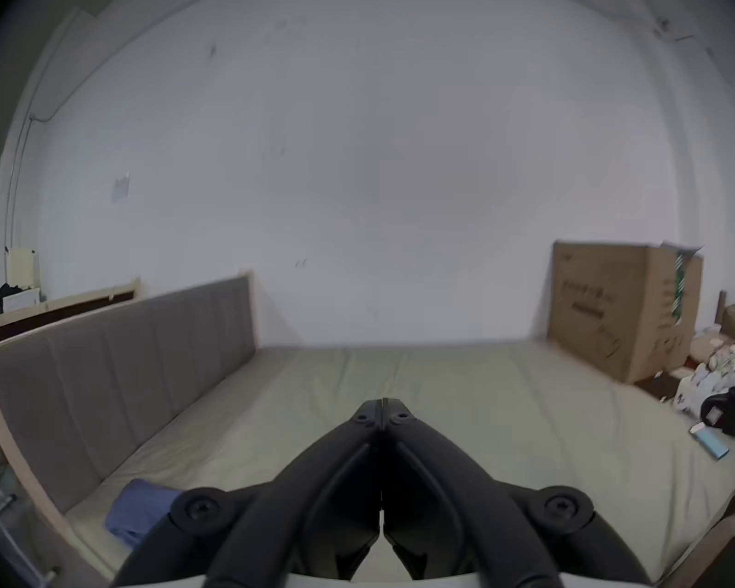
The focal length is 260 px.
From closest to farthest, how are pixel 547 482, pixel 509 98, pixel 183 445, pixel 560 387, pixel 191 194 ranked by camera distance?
1. pixel 547 482
2. pixel 183 445
3. pixel 560 387
4. pixel 509 98
5. pixel 191 194

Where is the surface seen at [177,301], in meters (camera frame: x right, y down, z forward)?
(-0.601, 0.025, 0.694)

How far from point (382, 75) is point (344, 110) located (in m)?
0.289

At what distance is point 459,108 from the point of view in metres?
1.035

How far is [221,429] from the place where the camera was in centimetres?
60.1

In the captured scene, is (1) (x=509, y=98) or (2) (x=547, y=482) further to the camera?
(1) (x=509, y=98)

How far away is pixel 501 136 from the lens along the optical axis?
3.412 ft

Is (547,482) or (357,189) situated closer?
(547,482)

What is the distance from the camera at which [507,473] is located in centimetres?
40.8

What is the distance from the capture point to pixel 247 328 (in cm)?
113.7

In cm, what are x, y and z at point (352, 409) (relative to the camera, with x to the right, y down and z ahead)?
(-4.5, 34.1, 72.6)

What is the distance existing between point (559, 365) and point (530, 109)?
1297mm

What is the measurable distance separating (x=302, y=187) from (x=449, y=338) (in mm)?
1019

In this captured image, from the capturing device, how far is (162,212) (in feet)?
3.943

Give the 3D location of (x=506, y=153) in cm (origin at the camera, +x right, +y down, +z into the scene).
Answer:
(68.0, -69.9, 105.5)

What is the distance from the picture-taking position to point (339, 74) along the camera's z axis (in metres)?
1.046

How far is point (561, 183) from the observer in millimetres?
1047

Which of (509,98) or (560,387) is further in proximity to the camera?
(509,98)

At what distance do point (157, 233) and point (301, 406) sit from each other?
4.473 ft

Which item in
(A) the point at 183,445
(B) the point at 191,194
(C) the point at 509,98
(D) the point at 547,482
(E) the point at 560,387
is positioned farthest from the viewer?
(B) the point at 191,194

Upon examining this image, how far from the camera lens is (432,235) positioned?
45.67 inches

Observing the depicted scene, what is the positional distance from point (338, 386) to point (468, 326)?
0.702 meters

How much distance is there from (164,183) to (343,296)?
1.296m
